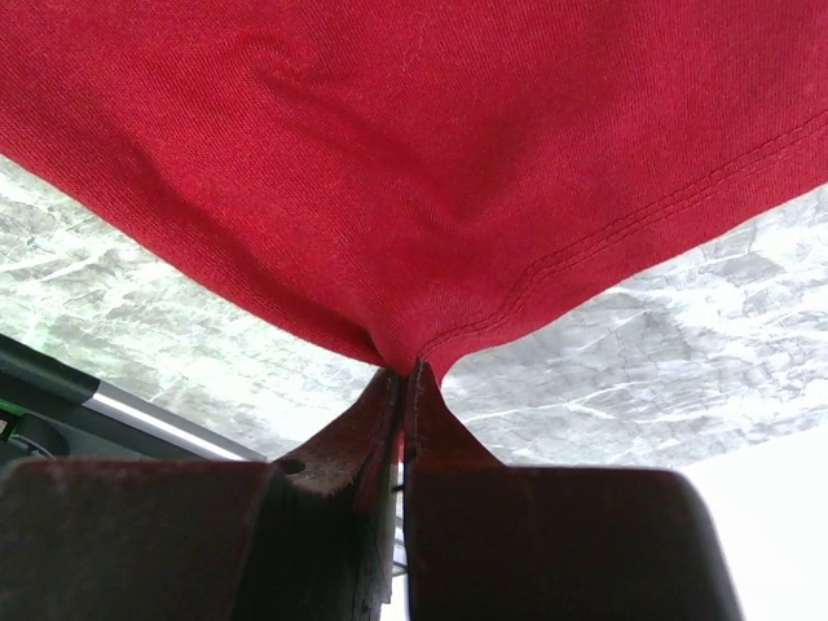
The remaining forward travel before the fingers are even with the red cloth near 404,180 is 0.029 m.
